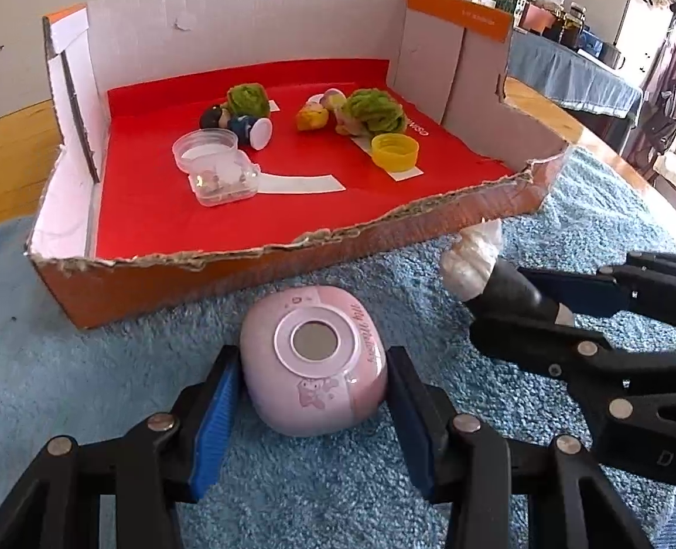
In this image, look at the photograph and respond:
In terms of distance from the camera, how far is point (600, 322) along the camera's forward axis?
0.531 ft

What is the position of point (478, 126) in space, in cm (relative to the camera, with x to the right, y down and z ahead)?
(11.0, -11.2, 24.5)

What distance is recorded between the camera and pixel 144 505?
0.049 metres

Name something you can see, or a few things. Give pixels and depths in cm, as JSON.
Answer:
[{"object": "pink case", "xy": [316, 367], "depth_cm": 10.1}, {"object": "box", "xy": [254, 262], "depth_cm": 11.3}]

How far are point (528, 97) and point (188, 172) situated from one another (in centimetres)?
48.4

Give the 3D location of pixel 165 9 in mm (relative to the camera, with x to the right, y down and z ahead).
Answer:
(-124, -197, 189)

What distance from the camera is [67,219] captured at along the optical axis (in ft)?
0.419

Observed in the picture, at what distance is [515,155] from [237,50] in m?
0.227

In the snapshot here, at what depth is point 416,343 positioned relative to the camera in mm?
144

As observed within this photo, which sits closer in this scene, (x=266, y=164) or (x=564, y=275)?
(x=564, y=275)

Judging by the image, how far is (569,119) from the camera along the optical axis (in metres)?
0.412

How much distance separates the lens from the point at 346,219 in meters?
0.176

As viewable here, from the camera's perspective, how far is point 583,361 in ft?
0.284

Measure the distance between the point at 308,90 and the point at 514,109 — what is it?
17.3cm

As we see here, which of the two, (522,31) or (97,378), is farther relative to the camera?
(522,31)

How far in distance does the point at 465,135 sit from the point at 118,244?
0.254 m

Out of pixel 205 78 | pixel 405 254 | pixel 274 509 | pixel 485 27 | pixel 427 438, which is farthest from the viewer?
pixel 205 78

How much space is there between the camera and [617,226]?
0.727ft
